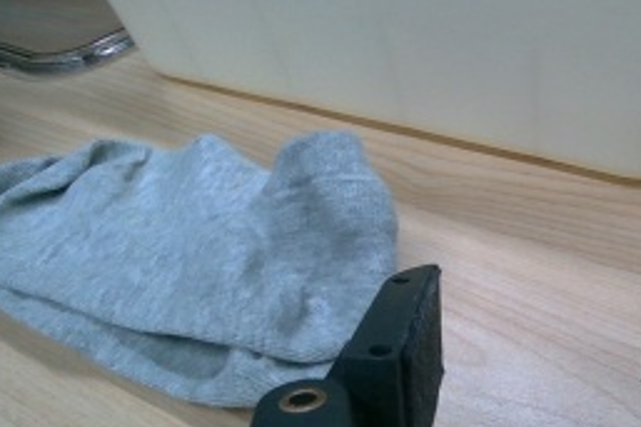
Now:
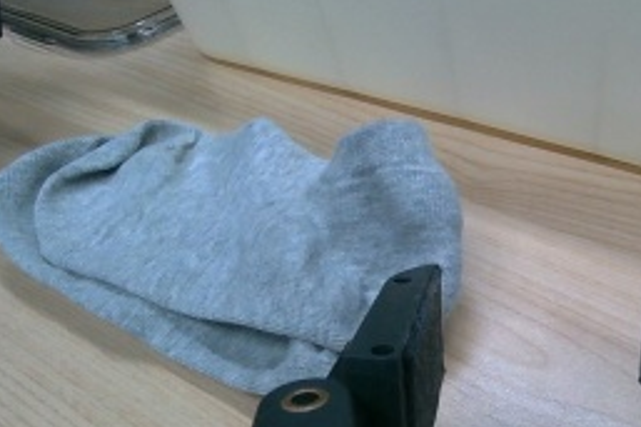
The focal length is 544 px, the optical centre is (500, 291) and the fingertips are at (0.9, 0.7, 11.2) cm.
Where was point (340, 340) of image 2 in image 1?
[278, 347]
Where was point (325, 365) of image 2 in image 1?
[264, 372]
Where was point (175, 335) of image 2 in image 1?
[120, 350]
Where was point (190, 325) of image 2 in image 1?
[135, 339]
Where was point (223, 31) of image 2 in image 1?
[175, 49]
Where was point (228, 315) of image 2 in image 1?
[169, 327]
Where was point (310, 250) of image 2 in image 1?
[250, 261]
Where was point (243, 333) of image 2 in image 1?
[188, 345]
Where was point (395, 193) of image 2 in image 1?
[329, 202]
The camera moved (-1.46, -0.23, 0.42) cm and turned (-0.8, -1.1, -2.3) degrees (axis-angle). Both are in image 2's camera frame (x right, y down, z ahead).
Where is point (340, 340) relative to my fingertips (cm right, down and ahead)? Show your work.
Match in image 1: (278, 347)
Lens distortion: small
With the camera's turn undone = (278, 347) rotated by (0.8, 1.1, 2.3) degrees = (288, 330)
Parallax in x = 288 - 340 = -52 px
Pixels from centre = 288 - 500 = -212 px
Depth = (focal length * move right - pixels from centre * move ahead) / parallax = (544 * (-1.46) - (-212) * 0.42) / (-52) = (-794.24 - (-89.04)) / (-52) = -705.2 / (-52) = 13.6 cm
Right of the camera = (x - centre x) * depth / focal length = (340 - 500) * 13.6 / 544 = -4.0 cm
Down from the camera = (y - centre y) * depth / focal length = (340 - 291) * 13.6 / 544 = 1.2 cm
Offset = (right, down, depth) - fingertips = (-4.0, 1.2, 13.6) - (0.9, 0.7, 11.2) = (-4.9, 0.5, 2.4) cm
Between the fingers? no
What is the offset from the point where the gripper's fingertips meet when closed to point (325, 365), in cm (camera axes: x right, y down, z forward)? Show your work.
Match in image 1: (264, 372)
Lens distortion: small
With the camera's turn undone = (264, 372) rotated by (0.8, 1.1, 2.3) degrees = (274, 354)
Parallax in x = 274 - 325 = -51 px
Pixels from centre = 274 - 500 = -226 px
Depth = (focal length * move right - pixels from centre * move ahead) / parallax = (544 * (-1.46) - (-226) * 0.42) / (-51) = (-794.24 - (-94.92)) / (-51) = -699.32 / (-51) = 13.7 cm
Right of the camera = (x - centre x) * depth / focal length = (325 - 500) * 13.7 / 544 = -4.4 cm
Down from the camera = (y - centre y) * depth / focal length = (365 - 291) * 13.7 / 544 = 1.9 cm
Offset = (right, down, depth) - fingertips = (-4.4, 1.9, 13.7) - (0.9, 0.7, 11.2) = (-5.3, 1.2, 2.5) cm
Between the fingers? no
